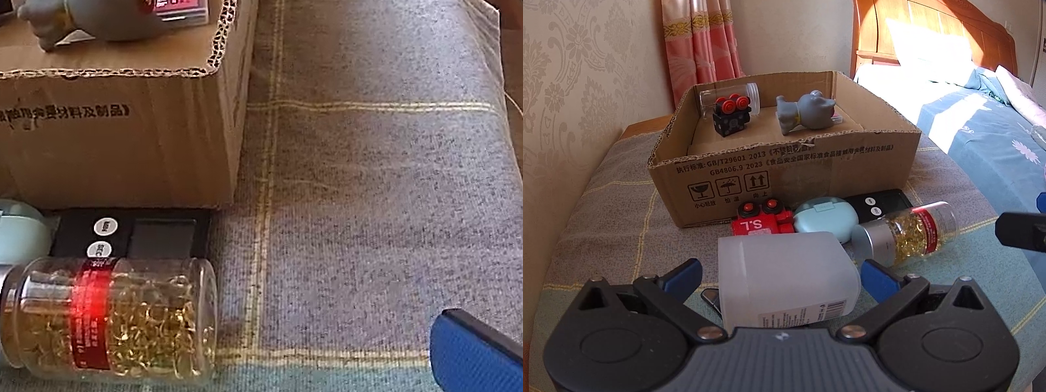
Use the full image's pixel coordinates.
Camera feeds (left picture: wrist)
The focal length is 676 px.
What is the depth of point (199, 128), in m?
0.268
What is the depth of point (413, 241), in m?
0.284
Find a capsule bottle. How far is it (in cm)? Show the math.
Location: (114, 320)
Edge pixels: (86, 260), (86, 379)
Size in pixels = 379 - 260 = 119 px
Physical size ≈ 4.2 cm
Depth = focal length × physical size / size in pixels = 676 × 4.2 / 119 = 23.9 cm
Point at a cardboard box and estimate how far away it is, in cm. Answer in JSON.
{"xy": [24, 138], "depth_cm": 27.9}
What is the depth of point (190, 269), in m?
0.229
